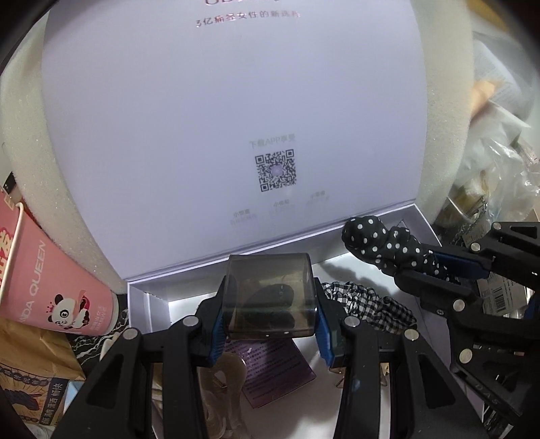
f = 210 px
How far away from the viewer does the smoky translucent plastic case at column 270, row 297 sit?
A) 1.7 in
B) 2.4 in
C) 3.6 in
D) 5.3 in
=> C
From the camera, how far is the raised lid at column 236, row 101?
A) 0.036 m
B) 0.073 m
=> B
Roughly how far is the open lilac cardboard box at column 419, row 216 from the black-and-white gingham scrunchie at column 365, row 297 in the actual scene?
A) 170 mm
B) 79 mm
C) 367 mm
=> B
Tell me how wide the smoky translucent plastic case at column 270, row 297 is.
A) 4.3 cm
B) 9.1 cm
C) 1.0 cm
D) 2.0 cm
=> A
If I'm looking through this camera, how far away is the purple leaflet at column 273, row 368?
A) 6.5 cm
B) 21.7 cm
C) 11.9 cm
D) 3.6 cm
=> C
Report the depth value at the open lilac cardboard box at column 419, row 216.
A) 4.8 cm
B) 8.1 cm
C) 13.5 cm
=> C
